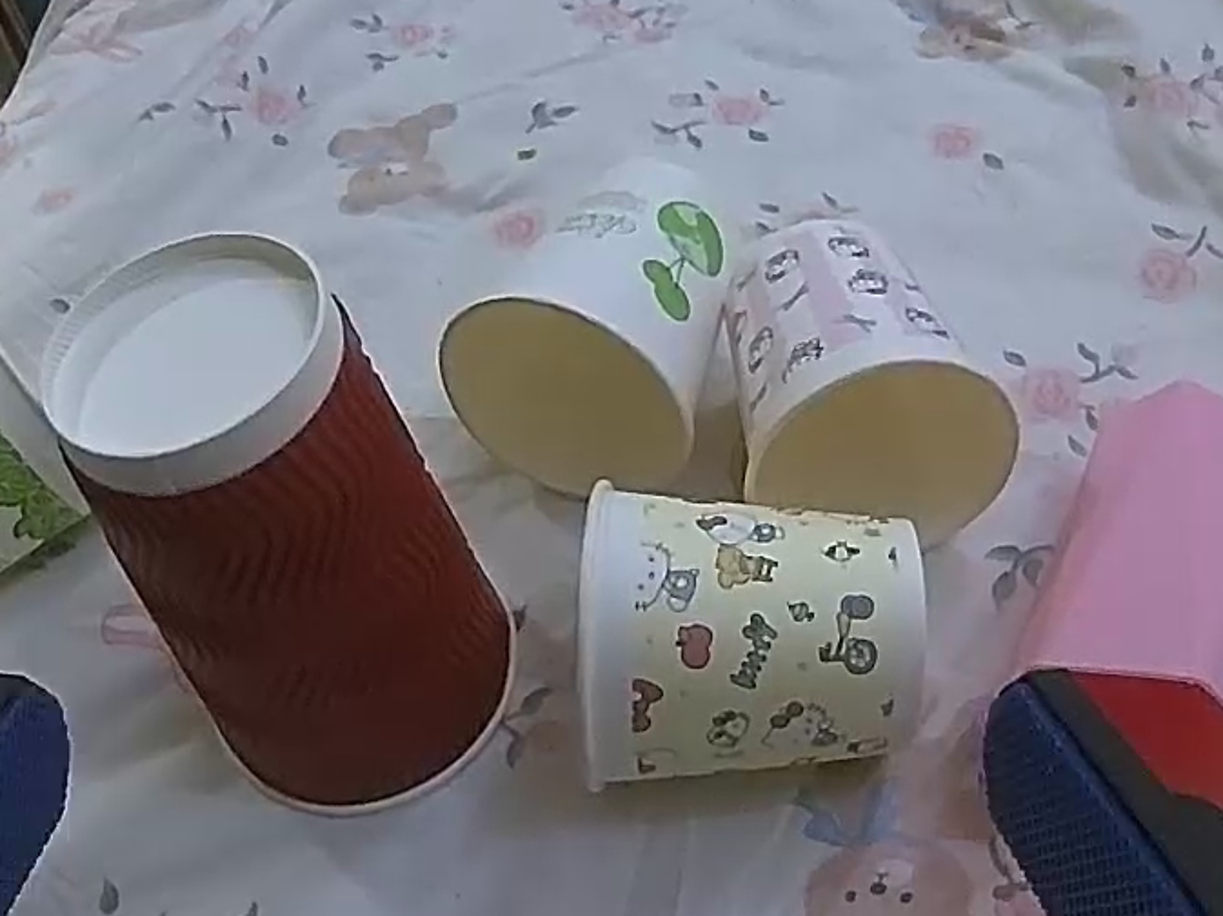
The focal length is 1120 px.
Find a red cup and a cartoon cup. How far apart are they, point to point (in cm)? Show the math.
Red cup: pixel (280, 529), depth ≈ 20.2 cm
Cartoon cup: pixel (745, 635), depth ≈ 21.5 cm
Offset in the image plane ≈ 9.2 cm
Depth offset = 21.5 - 20.2 = 1.3 cm
Straight-line distance = sqrt(offset in the image plane^2 + depth offset^2) = sqrt(9.2^2 + 1.3^2) = 9.3 cm
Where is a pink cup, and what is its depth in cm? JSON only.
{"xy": [1160, 611], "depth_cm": 19.4}
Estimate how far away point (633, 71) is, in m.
0.441
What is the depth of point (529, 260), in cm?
29.1
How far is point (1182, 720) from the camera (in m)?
0.183
